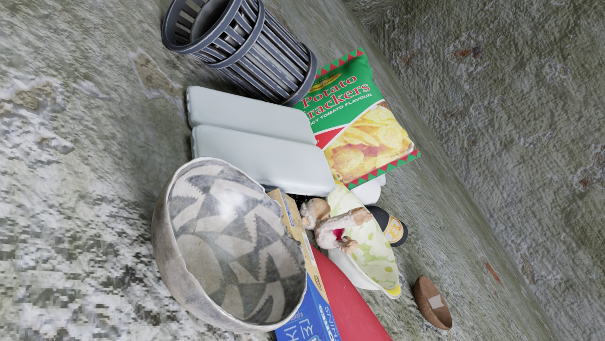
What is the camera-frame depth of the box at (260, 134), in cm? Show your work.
Edges: (191, 139), (331, 172)
Real span parallel to the image plane: about 20.8 cm
Span in the image = sqrt((331 - 191)^2 + (172 - 139)^2) = 144 px
Focal length: about 430 px
Depth = focal length * real span / span in the image = 430 * 20.8 / 144 = 62.1 cm
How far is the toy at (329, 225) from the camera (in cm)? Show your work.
Edges: (300, 206), (372, 219)
Real span parallel to the image plane: about 10.1 cm
Span in the image = sqrt((372 - 300)^2 + (219 - 206)^2) = 73 px
Depth = focal length * real span / span in the image = 430 * 10.1 / 73 = 59.5 cm
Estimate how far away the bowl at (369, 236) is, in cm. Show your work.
Edges: (326, 200), (401, 290)
Real span parallel to the image plane: about 19.4 cm
Span in the image = sqrt((401 - 326)^2 + (290 - 200)^2) = 117 px
Depth = focal length * real span / span in the image = 430 * 19.4 / 117 = 71.3 cm
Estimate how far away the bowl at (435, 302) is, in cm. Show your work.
Edges: (418, 277), (450, 329)
Real span parallel to the image plane: about 12.6 cm
Span in the image = sqrt((450 - 418)^2 + (329 - 277)^2) = 61 px
Depth = focal length * real span / span in the image = 430 * 12.6 / 61 = 88.8 cm
